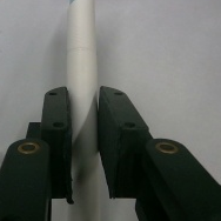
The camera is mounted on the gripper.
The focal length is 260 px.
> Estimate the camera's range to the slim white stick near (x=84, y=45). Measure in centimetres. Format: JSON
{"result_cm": 10}
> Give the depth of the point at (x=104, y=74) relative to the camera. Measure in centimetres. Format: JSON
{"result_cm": 14}
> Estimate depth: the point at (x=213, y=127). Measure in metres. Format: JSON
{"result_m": 0.14}
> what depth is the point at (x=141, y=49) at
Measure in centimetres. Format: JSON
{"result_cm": 14}
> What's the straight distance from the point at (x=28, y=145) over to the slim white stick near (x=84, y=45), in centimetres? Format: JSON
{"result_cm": 5}
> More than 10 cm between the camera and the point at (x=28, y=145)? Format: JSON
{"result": false}
